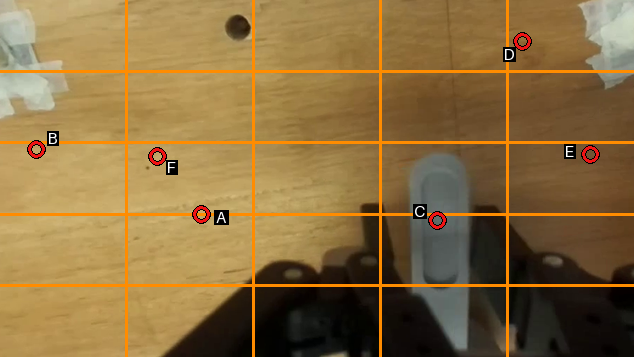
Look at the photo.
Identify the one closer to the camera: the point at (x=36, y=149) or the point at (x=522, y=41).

The closer one is the point at (x=522, y=41).

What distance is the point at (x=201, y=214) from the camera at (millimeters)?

Somewhere near 236 mm.

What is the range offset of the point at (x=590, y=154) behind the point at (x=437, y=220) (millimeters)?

My estimate is 47 mm.

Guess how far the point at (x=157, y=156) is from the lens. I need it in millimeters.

Looks like 226 mm.

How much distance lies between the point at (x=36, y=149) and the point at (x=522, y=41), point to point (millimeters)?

It's about 208 mm.

